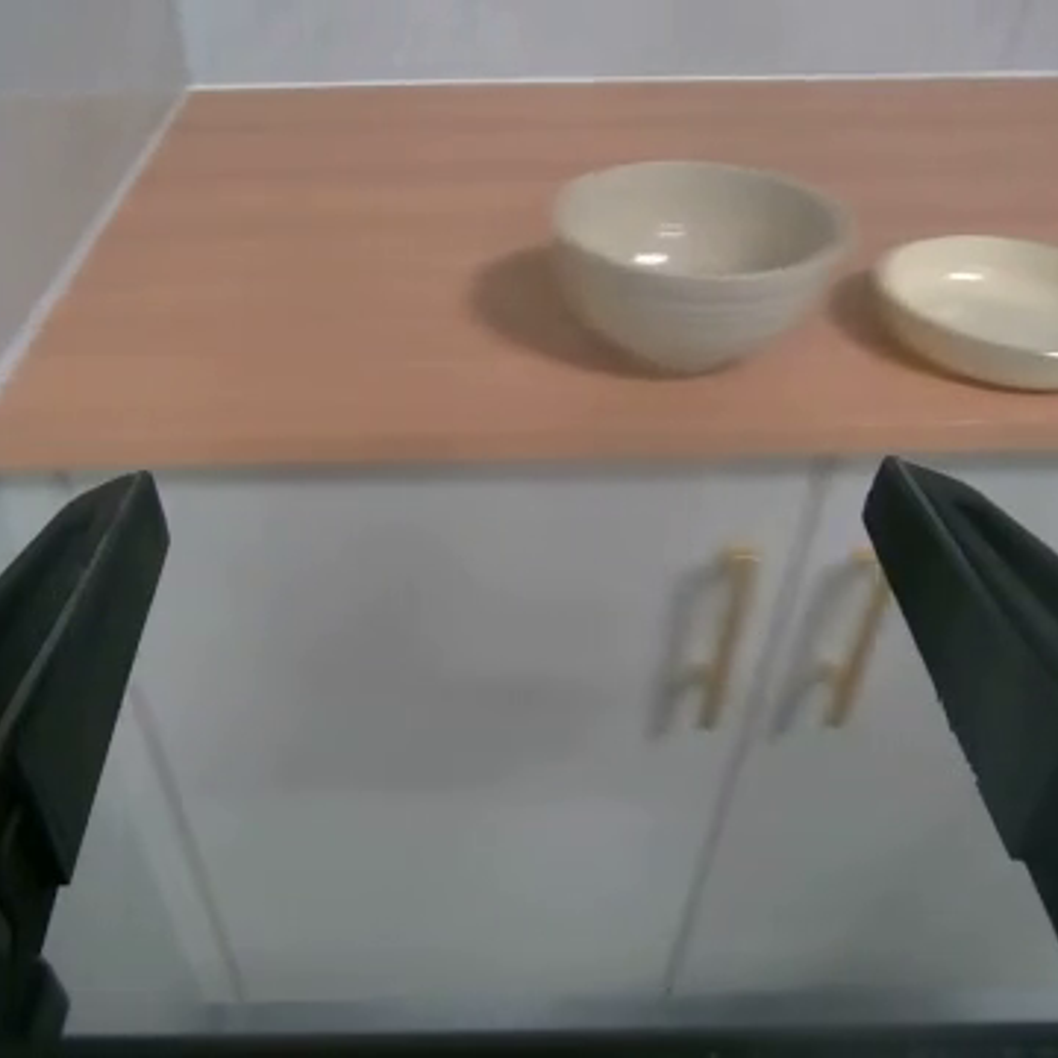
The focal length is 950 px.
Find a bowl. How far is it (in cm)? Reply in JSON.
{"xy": [703, 245], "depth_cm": 53.8}
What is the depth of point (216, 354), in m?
0.509
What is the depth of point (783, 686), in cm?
61.3
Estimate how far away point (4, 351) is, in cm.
49.4
